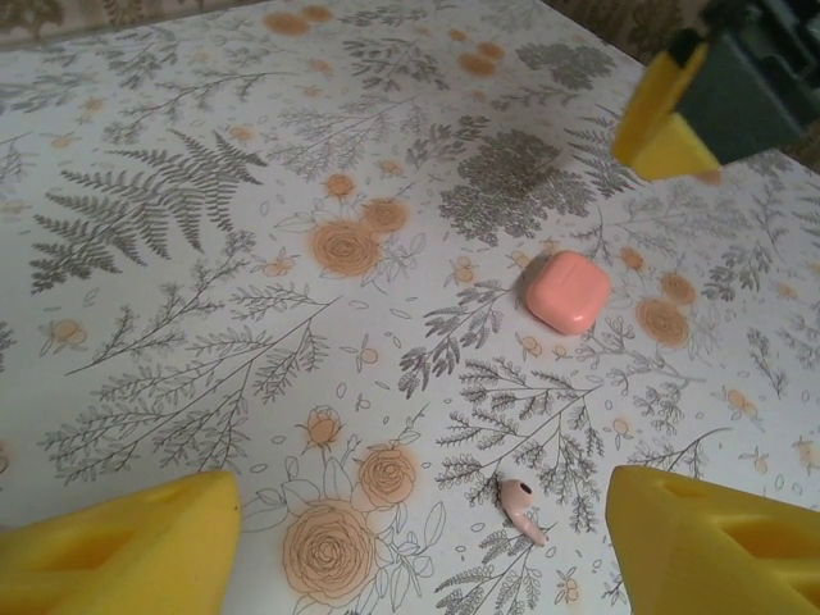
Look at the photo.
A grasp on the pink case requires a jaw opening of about 1.7 inches.
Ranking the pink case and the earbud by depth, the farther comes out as the pink case.
